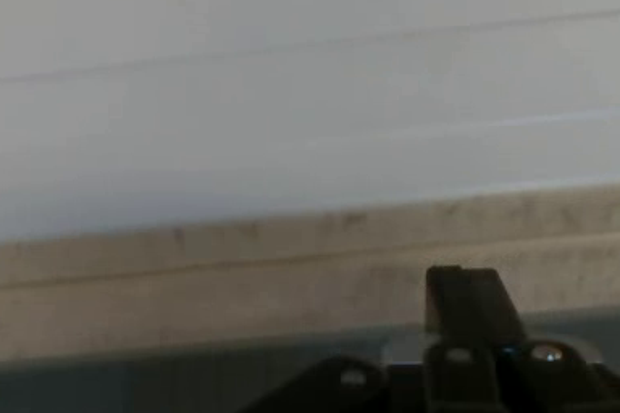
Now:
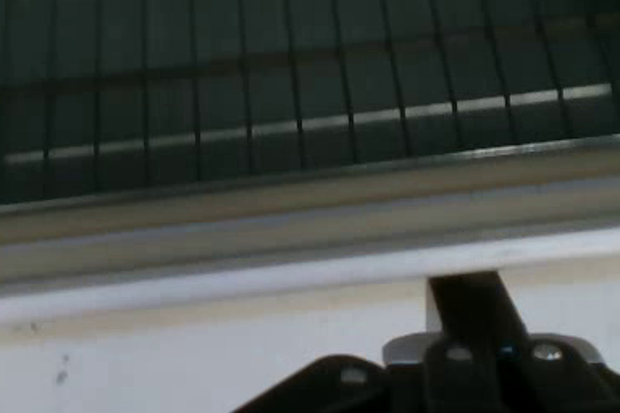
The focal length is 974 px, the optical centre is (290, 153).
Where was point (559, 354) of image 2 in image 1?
on the gripper
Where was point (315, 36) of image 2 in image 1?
hidden
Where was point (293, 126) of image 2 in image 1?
out of view
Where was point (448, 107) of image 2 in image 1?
out of view
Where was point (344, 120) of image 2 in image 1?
out of view
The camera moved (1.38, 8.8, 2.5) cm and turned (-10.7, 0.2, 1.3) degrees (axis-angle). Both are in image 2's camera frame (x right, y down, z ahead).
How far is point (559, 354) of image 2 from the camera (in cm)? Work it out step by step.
Same point in image 1: it moves with the camera, so can't triangulate
Depth by eye ≈ 13.7 cm
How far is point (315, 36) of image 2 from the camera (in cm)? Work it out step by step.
Same point in image 1: hidden, so can't triangulate
Depth by eye ≈ 51.1 cm
